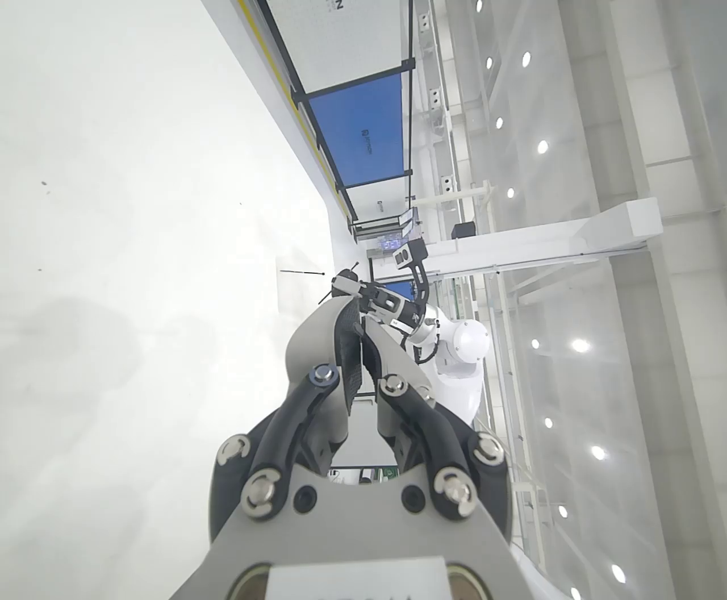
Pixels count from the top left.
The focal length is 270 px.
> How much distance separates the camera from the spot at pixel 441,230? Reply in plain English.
The camera is 4.89m from the spot at pixel 441,230.
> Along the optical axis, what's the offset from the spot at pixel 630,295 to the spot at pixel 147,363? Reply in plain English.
Looks like -2.61m.
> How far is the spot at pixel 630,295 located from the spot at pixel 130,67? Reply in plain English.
Around 4.13m.
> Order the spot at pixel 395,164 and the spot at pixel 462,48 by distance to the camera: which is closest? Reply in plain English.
It looks like the spot at pixel 395,164 is nearer.
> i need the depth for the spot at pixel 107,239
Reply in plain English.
Depth: 0.17m.
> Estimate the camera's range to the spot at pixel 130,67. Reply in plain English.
Depth: 0.20m.
